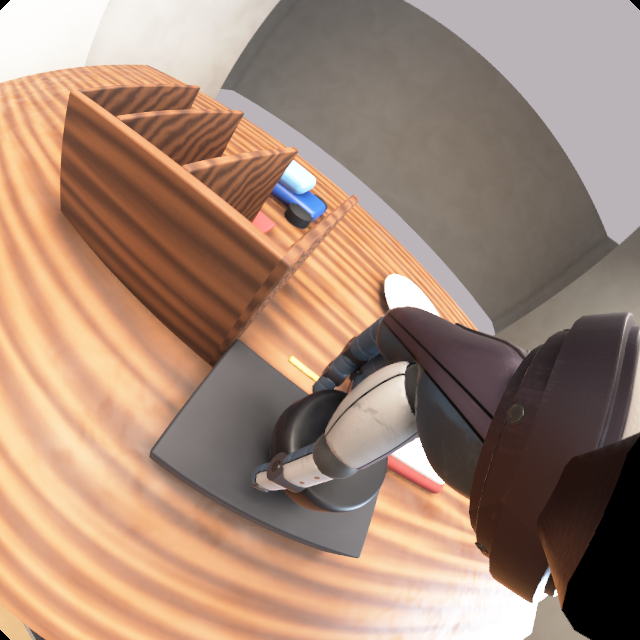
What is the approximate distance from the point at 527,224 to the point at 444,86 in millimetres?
2440

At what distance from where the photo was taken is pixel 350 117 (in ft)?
10.520

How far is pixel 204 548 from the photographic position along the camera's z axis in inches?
4.89

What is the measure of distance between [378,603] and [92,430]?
0.960ft

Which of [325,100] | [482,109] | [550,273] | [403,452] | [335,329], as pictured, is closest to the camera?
[403,452]

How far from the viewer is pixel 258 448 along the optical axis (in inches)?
5.93

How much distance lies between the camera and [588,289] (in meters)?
1.735

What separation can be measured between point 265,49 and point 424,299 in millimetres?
5021

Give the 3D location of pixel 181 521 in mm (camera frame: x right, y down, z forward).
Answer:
(-93, 136, 128)

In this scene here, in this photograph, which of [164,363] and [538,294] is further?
[538,294]

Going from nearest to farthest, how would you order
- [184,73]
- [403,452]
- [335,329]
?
[403,452] < [335,329] < [184,73]

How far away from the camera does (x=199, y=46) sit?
4.204 feet

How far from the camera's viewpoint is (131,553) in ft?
0.306

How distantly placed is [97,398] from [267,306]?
18.7 cm

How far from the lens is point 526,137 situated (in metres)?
2.405

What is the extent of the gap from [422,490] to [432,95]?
4357 millimetres

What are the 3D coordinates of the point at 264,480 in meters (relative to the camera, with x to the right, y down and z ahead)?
(-0.024, 0.071, 0.102)

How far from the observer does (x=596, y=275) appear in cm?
168.9

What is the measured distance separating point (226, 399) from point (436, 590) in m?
0.346

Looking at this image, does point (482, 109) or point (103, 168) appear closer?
point (103, 168)

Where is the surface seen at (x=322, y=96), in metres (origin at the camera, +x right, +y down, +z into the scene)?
(0.038, -3.407, 3.098)

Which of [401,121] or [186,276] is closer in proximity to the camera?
[186,276]

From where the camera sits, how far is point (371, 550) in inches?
7.37
